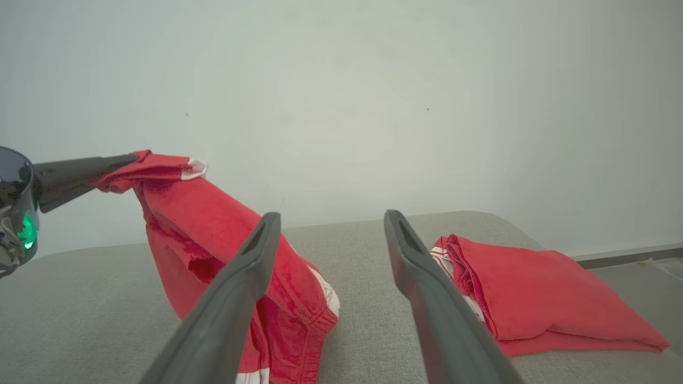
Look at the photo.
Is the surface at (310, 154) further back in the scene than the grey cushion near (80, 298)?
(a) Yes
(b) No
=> a
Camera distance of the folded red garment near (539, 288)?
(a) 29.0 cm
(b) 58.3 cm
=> a
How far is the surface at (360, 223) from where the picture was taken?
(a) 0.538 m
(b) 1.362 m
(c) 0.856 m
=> a
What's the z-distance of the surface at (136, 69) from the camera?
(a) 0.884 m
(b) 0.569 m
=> b
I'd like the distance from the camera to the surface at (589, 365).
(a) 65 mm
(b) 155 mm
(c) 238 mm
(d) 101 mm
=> c
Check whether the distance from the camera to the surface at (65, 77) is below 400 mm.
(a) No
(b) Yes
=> a
